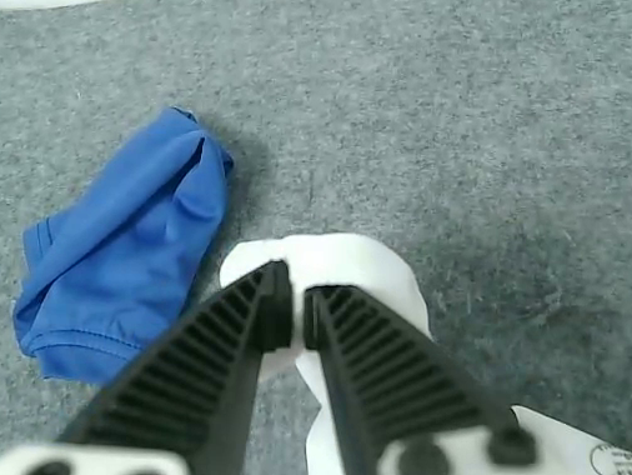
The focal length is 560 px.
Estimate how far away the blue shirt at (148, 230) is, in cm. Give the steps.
True size ≈ 16.5 cm
Edge pixels: (20, 349), (230, 155)
Size in pixels = √((230 − 20)² + (349 − 155)²) = 286 px
Depth = focal length × true size / size in pixels = 560 × 16.5 / 286 = 32.3 cm
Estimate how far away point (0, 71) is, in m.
0.488
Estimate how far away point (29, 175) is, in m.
0.422
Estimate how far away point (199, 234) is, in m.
0.323
